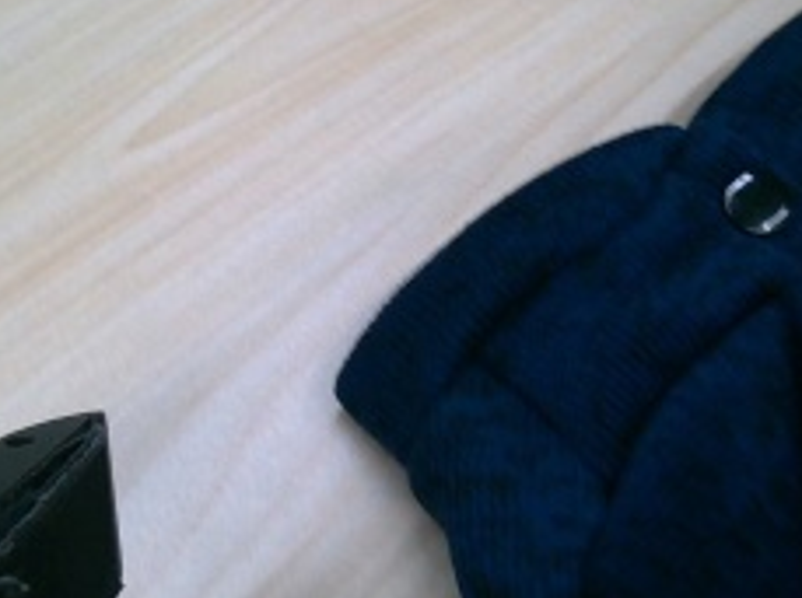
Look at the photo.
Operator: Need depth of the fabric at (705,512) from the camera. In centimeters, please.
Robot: 10.2 cm
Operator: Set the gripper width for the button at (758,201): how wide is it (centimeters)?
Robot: 1.2 cm
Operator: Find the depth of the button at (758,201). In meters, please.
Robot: 0.137 m
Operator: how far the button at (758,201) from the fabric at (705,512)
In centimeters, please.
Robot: 6.6 cm
